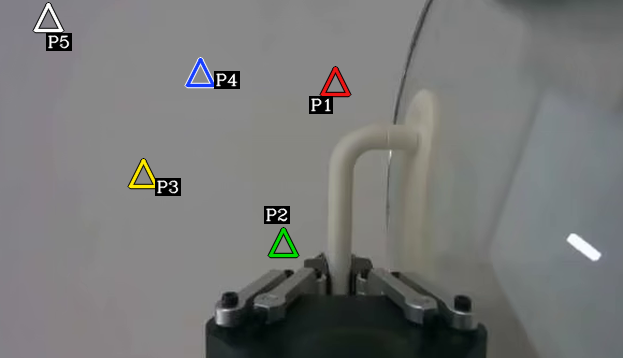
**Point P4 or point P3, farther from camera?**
Point P3 sits farther back.

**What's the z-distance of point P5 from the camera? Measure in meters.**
Its depth is about 0.451 m.

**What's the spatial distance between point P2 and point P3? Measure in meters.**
Best guess: 0.251 m.

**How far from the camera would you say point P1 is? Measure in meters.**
0.471 m, roughly.

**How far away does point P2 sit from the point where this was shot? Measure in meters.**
About 0.615 m from the camera.

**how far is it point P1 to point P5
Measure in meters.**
My estimate is 0.373 m.

